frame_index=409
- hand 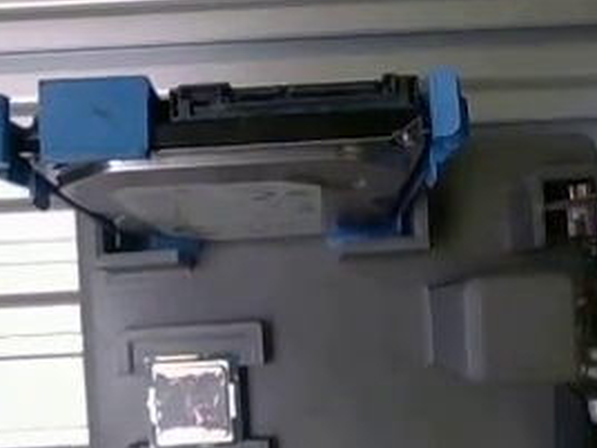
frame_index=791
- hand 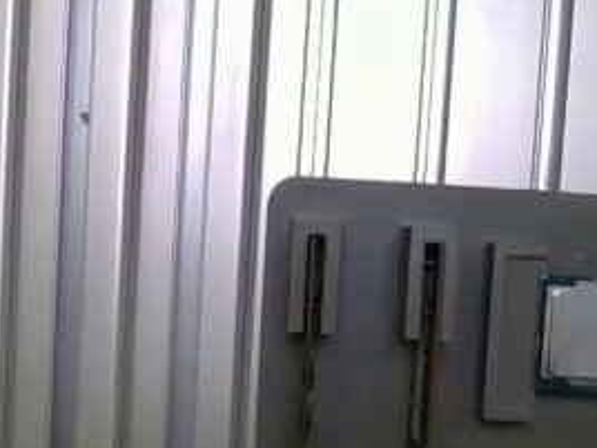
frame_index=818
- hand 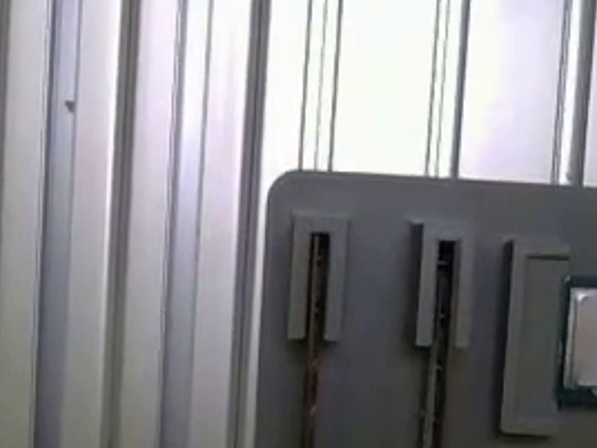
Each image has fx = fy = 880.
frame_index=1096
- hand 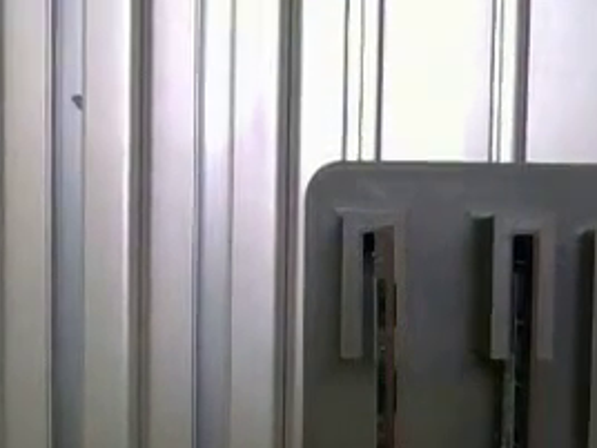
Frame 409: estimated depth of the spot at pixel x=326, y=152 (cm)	22.1
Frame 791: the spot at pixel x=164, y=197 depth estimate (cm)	29.7
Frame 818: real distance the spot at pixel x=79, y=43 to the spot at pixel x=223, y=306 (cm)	9.2
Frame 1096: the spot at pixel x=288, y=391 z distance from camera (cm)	23.7
